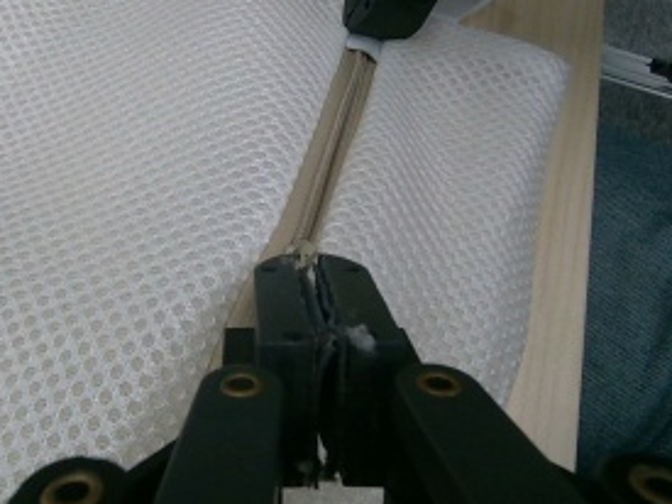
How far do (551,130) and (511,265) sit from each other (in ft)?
0.18

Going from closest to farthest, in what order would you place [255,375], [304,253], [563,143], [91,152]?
[255,375] < [304,253] < [91,152] < [563,143]

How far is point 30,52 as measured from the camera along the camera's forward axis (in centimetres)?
16.5

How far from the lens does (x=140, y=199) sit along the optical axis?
0.15 metres

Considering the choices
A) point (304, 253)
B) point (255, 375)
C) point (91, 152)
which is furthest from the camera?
point (91, 152)

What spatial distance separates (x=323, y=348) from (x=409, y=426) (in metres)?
0.02

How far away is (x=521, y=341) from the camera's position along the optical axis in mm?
158

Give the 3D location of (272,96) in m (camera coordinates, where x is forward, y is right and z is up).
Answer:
(0.173, -0.021, 0.051)

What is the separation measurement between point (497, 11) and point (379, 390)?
0.19 m

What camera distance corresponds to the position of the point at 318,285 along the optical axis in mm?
99

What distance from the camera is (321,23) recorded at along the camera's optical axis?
0.621 ft

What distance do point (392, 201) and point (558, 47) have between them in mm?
110

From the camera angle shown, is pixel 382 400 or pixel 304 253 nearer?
pixel 382 400

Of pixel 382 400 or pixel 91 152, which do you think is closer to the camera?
pixel 382 400

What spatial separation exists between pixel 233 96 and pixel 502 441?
140 millimetres

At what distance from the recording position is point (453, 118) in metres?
0.18

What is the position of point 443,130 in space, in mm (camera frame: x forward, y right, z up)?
(179, 34, 39)

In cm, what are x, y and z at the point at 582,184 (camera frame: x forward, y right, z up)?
(19.2, 8.2, 2.3)

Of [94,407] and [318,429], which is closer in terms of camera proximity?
[318,429]

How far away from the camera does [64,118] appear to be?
0.16 meters

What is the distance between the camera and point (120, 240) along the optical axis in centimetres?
14.3

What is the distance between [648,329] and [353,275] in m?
0.19

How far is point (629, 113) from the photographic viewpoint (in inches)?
48.32
